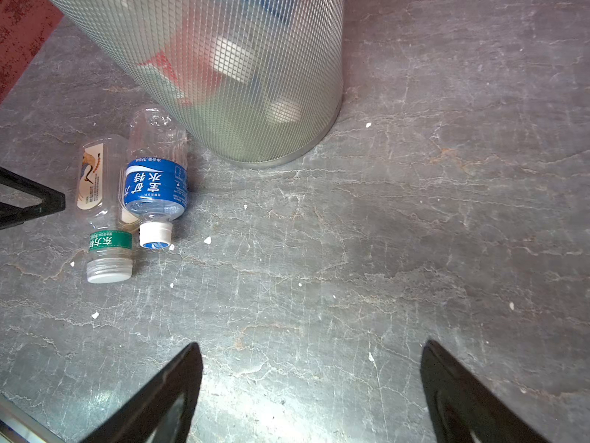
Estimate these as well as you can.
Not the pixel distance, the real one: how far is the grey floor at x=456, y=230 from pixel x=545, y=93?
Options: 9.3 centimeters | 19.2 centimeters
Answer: 19.2 centimeters
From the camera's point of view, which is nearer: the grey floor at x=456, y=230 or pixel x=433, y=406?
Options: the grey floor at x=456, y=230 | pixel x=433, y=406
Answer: pixel x=433, y=406
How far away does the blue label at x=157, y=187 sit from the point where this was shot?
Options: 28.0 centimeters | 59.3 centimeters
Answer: 28.0 centimeters
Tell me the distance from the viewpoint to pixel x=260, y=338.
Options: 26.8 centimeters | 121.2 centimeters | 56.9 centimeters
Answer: 26.8 centimeters
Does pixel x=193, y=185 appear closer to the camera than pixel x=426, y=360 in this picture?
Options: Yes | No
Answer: No
